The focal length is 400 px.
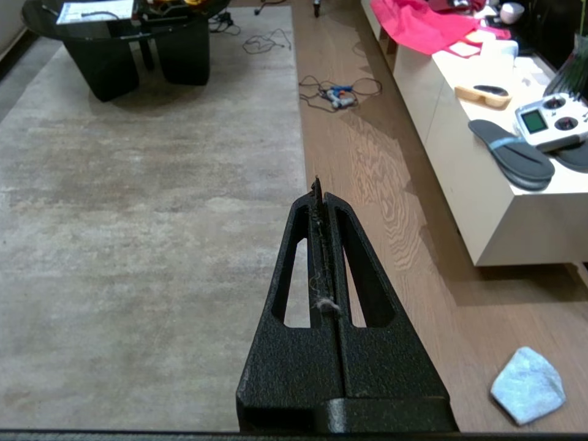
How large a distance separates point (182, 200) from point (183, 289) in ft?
1.30

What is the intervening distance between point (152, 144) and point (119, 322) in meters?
0.85

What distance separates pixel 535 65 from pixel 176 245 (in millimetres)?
1379

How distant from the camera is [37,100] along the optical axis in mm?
1943

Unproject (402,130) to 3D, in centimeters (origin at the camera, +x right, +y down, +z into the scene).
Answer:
(48.7, -40.2, 179.3)

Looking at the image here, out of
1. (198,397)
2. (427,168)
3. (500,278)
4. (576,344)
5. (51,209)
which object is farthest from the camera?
(427,168)

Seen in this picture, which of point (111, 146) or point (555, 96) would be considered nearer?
point (555, 96)

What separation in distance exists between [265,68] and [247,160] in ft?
2.56

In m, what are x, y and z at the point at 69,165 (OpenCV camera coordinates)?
(-0.928, -0.228, 1.613)

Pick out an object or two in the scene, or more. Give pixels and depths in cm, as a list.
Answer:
- cloth (528,384): 99.1 cm

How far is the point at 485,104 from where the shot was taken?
1199 millimetres

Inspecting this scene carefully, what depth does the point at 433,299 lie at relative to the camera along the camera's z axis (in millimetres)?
1208

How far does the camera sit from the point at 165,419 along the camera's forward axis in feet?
3.20

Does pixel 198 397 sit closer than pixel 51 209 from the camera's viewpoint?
Yes

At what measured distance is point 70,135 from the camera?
174.6 centimetres

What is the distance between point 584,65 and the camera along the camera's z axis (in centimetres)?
109.5

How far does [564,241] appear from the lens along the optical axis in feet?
3.63

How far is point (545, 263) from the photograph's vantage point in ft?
3.87
